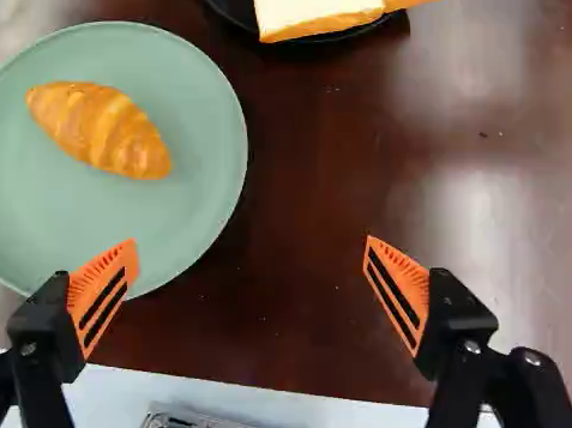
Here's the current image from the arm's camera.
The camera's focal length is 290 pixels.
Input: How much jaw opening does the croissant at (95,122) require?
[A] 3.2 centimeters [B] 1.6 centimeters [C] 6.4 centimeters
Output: C
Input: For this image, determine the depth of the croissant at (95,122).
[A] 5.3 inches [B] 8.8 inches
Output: B
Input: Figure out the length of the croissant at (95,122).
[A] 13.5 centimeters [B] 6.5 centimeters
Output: A
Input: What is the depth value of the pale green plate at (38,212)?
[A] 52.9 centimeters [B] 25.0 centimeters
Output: B
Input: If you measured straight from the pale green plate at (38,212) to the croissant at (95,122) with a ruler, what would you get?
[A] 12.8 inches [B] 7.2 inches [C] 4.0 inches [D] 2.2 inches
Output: C
